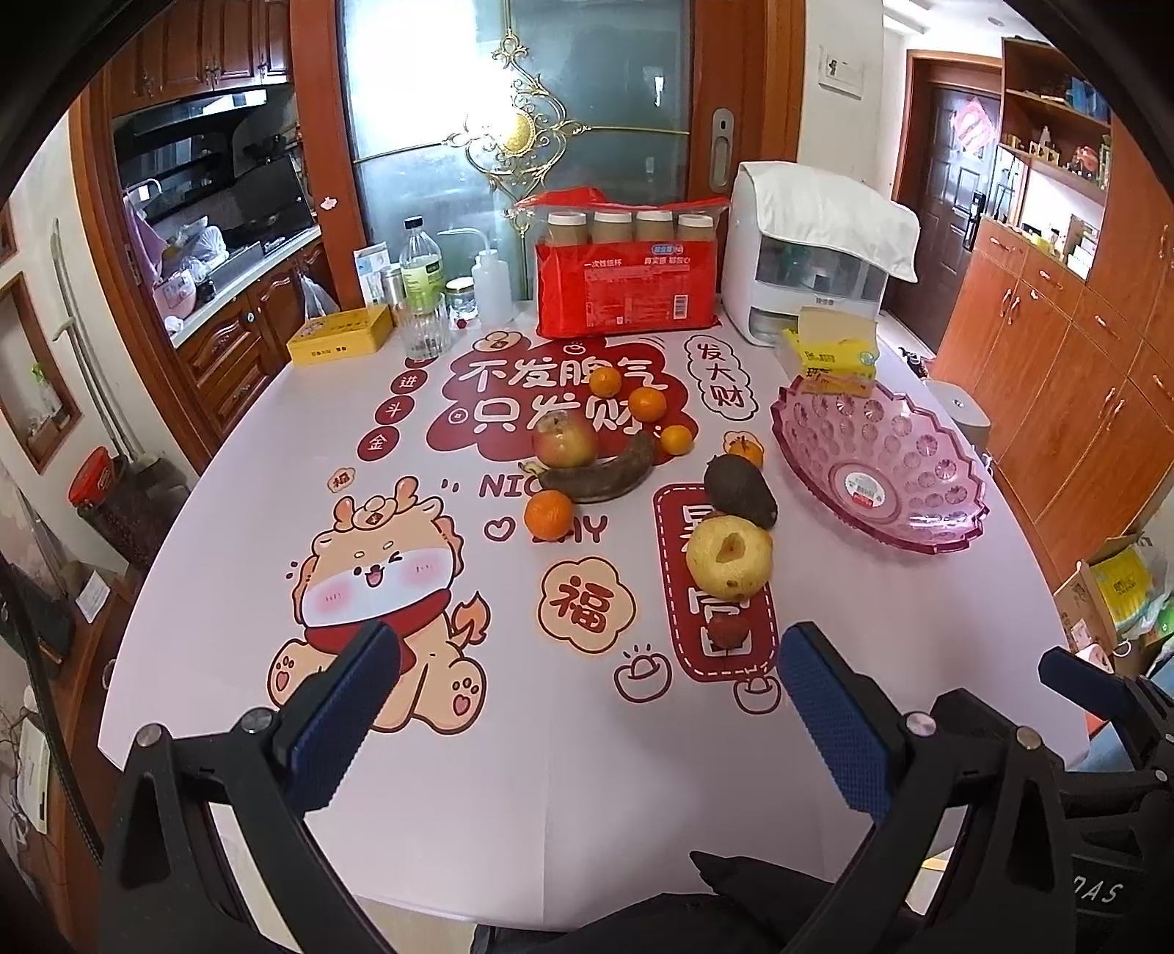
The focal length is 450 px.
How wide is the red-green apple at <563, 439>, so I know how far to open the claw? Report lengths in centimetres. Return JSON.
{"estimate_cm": 6.3}
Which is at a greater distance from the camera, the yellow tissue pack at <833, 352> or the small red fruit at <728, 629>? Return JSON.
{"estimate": "yellow tissue pack"}
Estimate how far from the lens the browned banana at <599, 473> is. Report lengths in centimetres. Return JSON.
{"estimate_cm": 43.7}
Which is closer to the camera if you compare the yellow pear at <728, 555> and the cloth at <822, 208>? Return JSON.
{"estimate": "yellow pear"}
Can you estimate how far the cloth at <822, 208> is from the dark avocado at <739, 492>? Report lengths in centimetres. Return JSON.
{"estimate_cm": 45.3}
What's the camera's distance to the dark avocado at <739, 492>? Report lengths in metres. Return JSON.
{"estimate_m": 0.397}
